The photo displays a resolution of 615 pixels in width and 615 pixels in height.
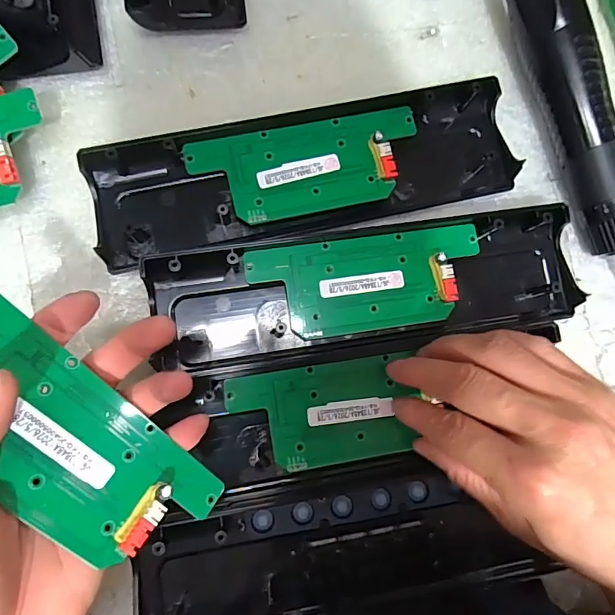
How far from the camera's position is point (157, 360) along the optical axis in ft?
0.784

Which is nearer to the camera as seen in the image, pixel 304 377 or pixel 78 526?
pixel 78 526

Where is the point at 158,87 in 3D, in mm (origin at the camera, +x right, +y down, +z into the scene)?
(-91, -135, 266)

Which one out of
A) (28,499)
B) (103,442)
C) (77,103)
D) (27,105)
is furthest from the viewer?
(77,103)

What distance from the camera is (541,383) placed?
0.186 meters

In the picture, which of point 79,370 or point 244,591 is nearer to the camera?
point 79,370

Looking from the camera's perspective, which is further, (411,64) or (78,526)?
(411,64)

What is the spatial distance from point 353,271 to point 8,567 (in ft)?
0.652

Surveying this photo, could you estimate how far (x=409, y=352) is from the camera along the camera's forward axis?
9.75 inches

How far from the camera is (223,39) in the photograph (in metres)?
0.273

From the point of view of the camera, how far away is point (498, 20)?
0.944ft

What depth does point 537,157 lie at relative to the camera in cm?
28.3

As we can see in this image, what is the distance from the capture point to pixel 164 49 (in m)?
0.270

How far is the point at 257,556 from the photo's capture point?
23.8 cm

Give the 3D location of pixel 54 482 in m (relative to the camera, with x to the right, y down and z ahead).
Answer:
(-0.097, 0.067, 0.167)

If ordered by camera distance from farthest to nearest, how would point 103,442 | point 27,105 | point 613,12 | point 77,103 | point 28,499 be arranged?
point 613,12, point 77,103, point 27,105, point 103,442, point 28,499

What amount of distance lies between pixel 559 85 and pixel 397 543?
0.934 ft

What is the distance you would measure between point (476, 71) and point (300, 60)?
0.115 m

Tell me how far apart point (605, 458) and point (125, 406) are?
0.195 metres

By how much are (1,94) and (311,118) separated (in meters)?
0.170

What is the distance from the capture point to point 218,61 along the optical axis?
272 mm

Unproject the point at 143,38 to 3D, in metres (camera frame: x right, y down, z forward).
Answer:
(-0.101, -0.166, 0.269)

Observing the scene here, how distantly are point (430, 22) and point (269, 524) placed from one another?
1.069ft
